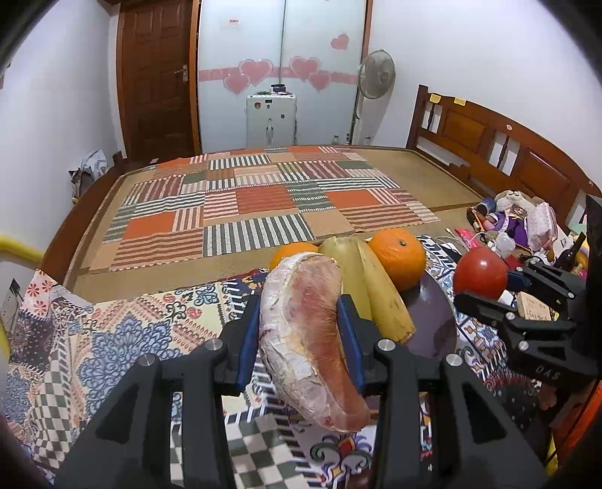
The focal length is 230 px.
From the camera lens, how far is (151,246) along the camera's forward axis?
0.538 metres

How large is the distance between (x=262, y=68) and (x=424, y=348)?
6.755ft

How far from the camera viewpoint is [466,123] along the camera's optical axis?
97.4 cm

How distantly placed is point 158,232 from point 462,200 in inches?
49.95

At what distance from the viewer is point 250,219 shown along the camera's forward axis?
65.6cm

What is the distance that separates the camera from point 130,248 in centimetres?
52.6

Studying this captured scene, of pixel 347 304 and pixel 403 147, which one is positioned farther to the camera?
pixel 403 147

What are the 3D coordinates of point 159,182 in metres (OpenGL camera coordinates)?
(-0.604, 0.252, -0.825)

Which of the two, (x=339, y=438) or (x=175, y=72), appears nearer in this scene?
(x=339, y=438)

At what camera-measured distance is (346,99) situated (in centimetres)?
186.4

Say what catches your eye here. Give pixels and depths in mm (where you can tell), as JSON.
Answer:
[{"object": "bed headboard", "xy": [507, 158]}, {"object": "orange", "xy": [399, 255], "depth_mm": 204}, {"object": "pale pink sweet potato", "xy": [306, 331], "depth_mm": 103}, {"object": "dark round plate", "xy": [433, 323], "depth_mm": 195}]

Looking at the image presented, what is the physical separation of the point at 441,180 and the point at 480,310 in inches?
48.36

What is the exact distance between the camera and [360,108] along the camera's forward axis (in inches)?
66.57

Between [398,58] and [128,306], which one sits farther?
[398,58]

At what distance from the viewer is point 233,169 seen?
925 millimetres

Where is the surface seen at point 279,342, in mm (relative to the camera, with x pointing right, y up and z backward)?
(-10, -45, -97)

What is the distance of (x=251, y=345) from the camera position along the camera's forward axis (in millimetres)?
85

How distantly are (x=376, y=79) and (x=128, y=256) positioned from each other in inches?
71.24
